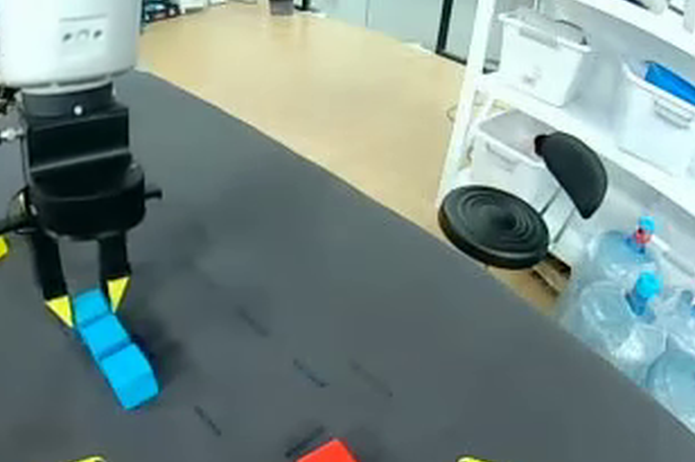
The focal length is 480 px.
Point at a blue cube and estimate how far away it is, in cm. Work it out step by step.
Position in the image: (127, 370)
Edge pixels: (117, 350), (143, 403)
Size in the image = √((143 − 117)² + (403 − 350)²) = 59 px
True size ≈ 4.3 cm
Depth = focal length × true size / size in the image = 480 × 4.3 / 59 = 35.0 cm
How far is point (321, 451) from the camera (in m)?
0.286
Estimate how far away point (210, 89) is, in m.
2.473
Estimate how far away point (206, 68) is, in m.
2.696
